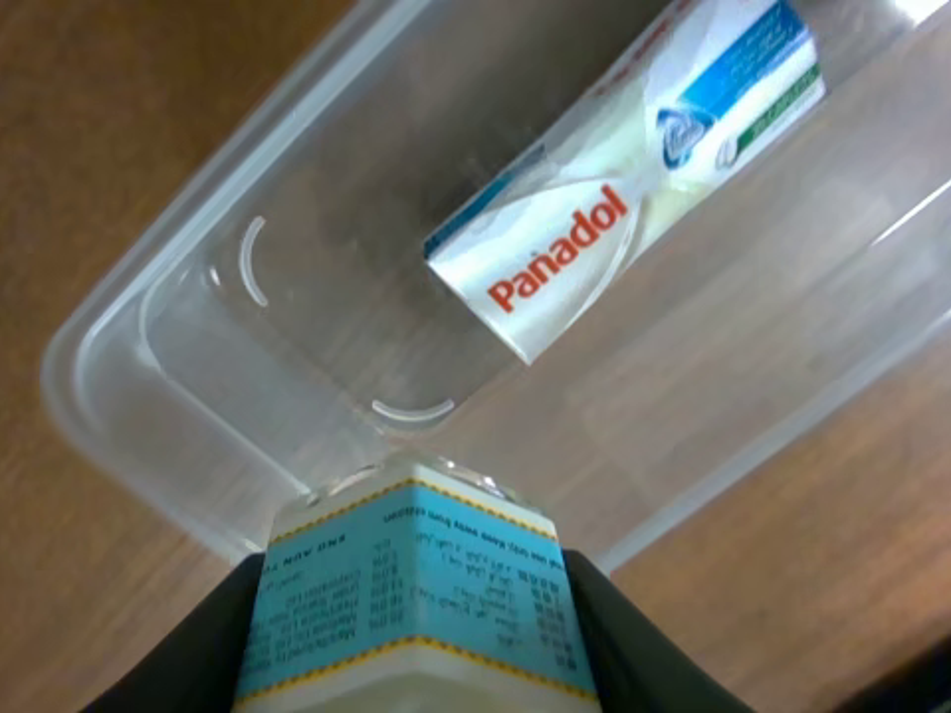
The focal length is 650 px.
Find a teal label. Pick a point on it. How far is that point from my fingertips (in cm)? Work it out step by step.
Where the fingertips would meet: at (416, 586), depth ≈ 9.5 cm
Teal label: at (413, 573), depth ≈ 6.8 cm
Ahead = object depth − fingertip depth = 6.8 − 9.5 = -2.7 cm
Right of the fingertips ≈ 0.0 cm
Down from the fingertips ≈ -1.1 cm
Total distance = √(ahead² + right² + down²) = √((-2.7)² + 0.0² + (-1.1)²) = 2.9 cm
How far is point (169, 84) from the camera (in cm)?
20.0
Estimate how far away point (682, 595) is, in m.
0.303
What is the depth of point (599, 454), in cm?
26.7
